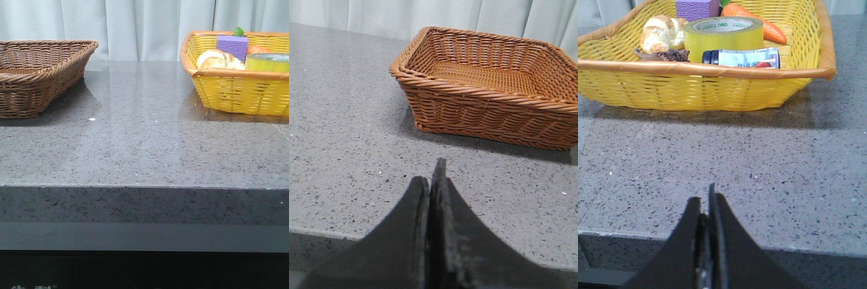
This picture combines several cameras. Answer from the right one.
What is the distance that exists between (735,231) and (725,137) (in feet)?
0.628

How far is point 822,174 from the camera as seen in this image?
23.0 cm

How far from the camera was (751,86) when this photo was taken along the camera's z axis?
0.862 ft

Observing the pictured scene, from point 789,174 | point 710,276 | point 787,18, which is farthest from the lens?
point 787,18

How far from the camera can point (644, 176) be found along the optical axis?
23.3 cm

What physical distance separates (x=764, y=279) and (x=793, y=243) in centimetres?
12.3

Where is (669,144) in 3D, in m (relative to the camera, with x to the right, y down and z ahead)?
(-0.049, 0.000, 0.269)

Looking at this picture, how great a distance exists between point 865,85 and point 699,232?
33.6 cm

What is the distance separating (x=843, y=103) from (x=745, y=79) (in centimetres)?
12.9

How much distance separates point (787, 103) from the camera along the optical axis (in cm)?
32.7

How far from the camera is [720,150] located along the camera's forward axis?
0.848 ft

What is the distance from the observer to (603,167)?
0.245 metres

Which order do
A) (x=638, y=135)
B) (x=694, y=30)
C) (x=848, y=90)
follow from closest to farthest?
(x=638, y=135), (x=848, y=90), (x=694, y=30)

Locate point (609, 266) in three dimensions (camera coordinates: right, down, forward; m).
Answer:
(-0.077, 0.083, 0.201)

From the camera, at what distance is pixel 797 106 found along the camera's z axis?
0.321 m

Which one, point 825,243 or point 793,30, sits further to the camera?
point 793,30

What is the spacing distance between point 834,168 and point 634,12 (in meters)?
0.407

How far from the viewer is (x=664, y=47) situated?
0.431 m

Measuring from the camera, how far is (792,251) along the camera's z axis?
0.581 ft

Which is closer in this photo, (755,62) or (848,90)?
(755,62)

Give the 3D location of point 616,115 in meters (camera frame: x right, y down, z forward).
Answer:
(-0.118, -0.032, 0.321)

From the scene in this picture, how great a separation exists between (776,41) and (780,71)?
25.8 cm

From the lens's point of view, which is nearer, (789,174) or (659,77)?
(789,174)
